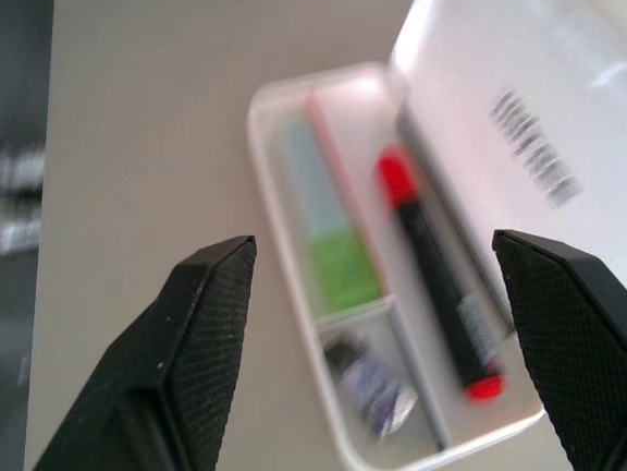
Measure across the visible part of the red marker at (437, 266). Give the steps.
Actual size ≈ 13.5 cm
Endpoints: (390, 148), (491, 398)
Apparent size = sqrt((491 - 390)^2 + (398 - 148)^2) = 270 px
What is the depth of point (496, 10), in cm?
17.7
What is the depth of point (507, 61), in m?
0.176
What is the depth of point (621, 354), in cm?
6.1
